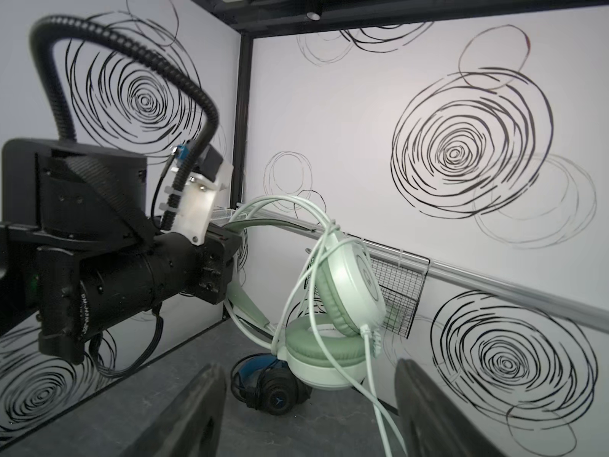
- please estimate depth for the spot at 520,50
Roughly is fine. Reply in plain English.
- The camera is 51 cm from the spot at 520,50.
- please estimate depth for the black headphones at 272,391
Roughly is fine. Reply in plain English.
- The camera is 64 cm from the black headphones at 272,391.
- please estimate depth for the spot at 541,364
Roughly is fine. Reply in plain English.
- The camera is 57 cm from the spot at 541,364.
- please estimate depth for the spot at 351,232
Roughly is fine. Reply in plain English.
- The camera is 77 cm from the spot at 351,232.
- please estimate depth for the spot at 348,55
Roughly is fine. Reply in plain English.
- The camera is 69 cm from the spot at 348,55.
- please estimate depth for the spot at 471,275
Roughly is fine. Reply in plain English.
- The camera is 59 cm from the spot at 471,275.
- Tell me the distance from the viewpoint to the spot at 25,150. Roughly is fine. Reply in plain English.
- Its depth is about 15 cm.
